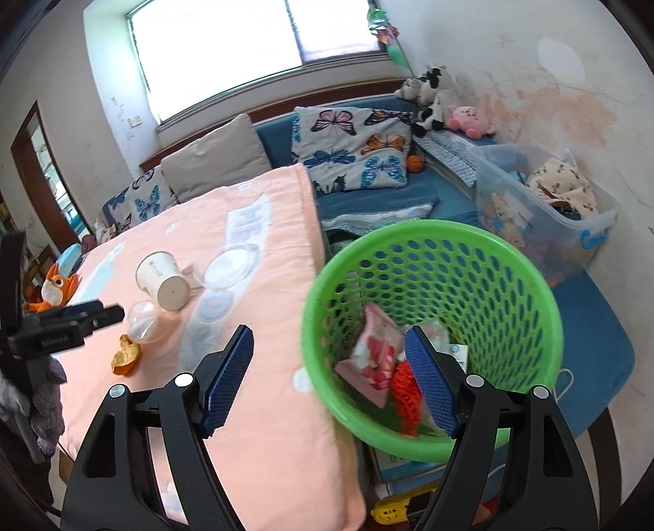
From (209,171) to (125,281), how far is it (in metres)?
0.903

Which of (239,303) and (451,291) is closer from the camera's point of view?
(239,303)

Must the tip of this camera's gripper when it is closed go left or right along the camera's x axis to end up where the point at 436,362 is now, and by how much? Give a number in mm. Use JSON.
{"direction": "right", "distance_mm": 39}

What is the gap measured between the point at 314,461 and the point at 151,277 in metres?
0.299

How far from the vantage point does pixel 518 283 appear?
0.235 m

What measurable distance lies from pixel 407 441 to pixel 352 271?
0.196 m

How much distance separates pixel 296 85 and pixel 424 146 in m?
1.172

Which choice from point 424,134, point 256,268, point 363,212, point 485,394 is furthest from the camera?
point 424,134

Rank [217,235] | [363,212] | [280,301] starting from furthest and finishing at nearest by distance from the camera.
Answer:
[363,212]
[217,235]
[280,301]

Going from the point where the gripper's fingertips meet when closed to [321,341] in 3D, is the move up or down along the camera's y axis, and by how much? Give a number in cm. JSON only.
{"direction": "down", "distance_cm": 3.8}

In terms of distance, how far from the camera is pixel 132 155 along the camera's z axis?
129.2 cm

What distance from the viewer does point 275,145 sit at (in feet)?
3.881

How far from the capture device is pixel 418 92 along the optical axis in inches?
39.62

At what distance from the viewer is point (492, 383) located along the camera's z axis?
10.00 inches

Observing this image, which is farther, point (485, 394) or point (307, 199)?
point (307, 199)

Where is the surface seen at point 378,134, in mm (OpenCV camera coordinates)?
(230, -607, 1065)

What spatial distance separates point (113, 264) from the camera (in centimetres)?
48.6

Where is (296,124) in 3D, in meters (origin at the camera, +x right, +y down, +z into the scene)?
(-0.163, -0.685, 1.100)

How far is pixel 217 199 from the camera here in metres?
0.559

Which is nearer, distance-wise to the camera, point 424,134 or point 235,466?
point 235,466

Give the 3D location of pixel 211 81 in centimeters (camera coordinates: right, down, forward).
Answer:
(-97.7, -149.8, 149.0)

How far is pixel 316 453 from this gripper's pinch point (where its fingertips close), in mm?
109

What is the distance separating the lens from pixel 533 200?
0.389 meters

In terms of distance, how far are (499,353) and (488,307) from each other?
6.7 cm

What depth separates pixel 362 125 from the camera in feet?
3.479

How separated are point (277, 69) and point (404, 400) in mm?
2175

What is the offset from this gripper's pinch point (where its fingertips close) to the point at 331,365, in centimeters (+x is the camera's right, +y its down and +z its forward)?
(0.1, 6.4, 10.3)
